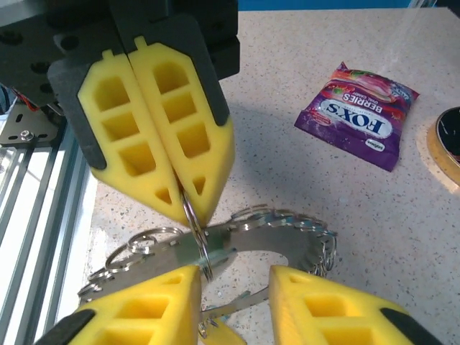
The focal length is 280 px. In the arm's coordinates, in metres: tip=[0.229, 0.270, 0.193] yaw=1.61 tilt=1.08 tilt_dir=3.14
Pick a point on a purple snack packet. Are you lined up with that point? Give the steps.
Purple snack packet: pixel (358, 111)
Where the gripper would land if lowered vertically: (220, 338)
Offset right in the picture ~ 0.179 m
Offset up in the picture ~ 0.261 m
Picture right, in the arm's axes = (cos(yaw), sin(yaw)) = (cos(1.61), sin(1.61)) = (-0.039, 0.999)
Picture up, in the arm's axes = (-sin(yaw), cos(yaw)) = (-0.999, -0.039)
Move = offset right * picture right + offset up * picture up = 0.179 * (-0.039, 0.999) + 0.261 * (-0.999, -0.039) = (-0.268, 0.169) m
Target = tip + move = (0.229, 0.270) + (-0.268, 0.169) = (-0.039, 0.439) m
Distance to move = sqrt((-0.268)**2 + 0.169**2) = 0.317 m
Lined up (within 0.02 m)? 0.317 >= 0.02, so no
